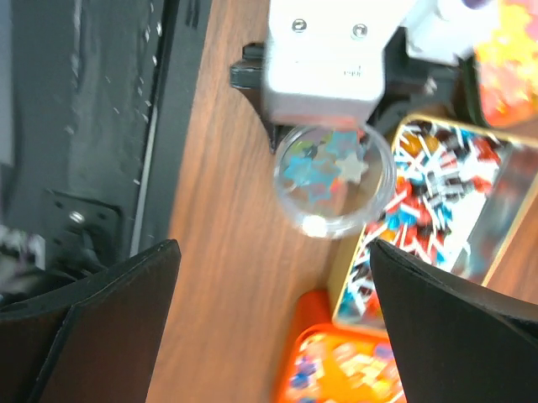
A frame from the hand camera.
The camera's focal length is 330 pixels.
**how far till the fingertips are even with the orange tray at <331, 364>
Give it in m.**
0.02 m

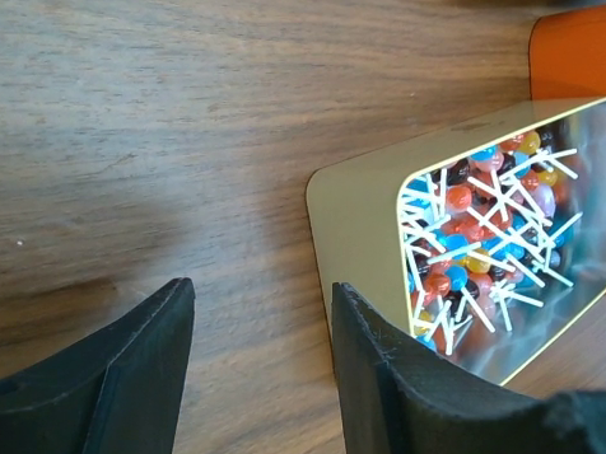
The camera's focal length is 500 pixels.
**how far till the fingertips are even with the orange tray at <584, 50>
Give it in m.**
0.17 m

